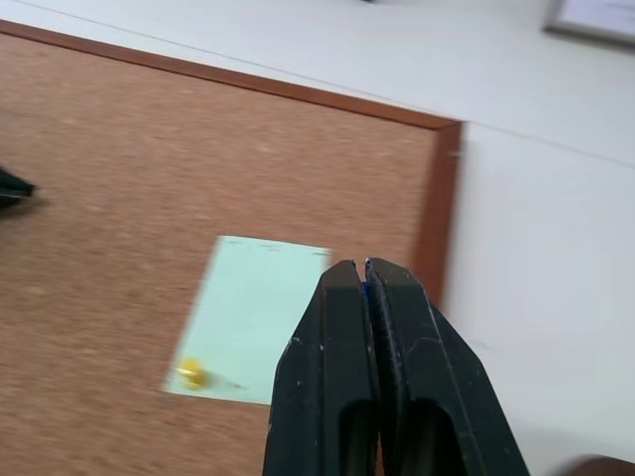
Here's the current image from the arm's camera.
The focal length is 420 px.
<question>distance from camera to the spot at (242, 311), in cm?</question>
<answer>roughly 17.0 cm</answer>
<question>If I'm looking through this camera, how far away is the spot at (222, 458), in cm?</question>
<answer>roughly 13.2 cm</answer>
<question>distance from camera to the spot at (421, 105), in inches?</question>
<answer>roughly 12.5 in</answer>
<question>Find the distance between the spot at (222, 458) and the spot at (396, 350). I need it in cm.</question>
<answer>roughly 9.4 cm</answer>
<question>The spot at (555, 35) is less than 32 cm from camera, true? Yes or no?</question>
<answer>no</answer>
